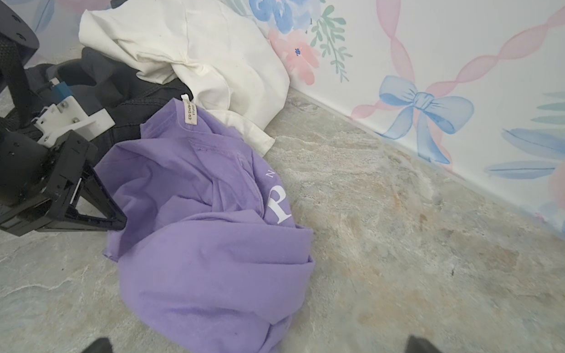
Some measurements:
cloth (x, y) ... [211, 247]
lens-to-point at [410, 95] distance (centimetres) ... 52.7
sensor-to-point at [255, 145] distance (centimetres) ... 49.0
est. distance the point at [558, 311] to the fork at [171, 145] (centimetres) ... not in frame
